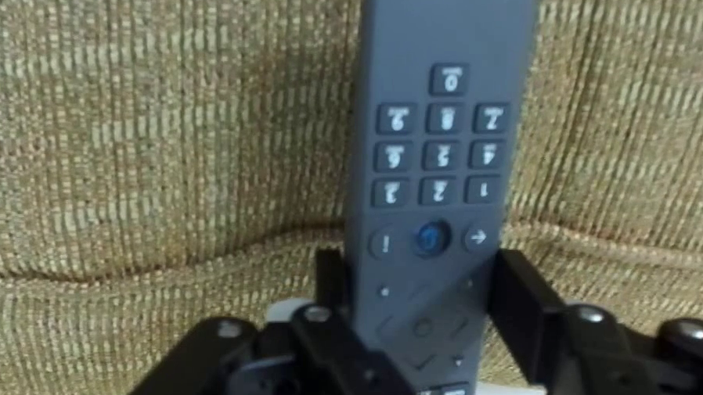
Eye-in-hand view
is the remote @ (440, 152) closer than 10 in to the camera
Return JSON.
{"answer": true}
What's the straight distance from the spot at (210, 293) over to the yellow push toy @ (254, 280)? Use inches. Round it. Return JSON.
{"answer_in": null}
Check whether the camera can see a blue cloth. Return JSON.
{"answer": false}
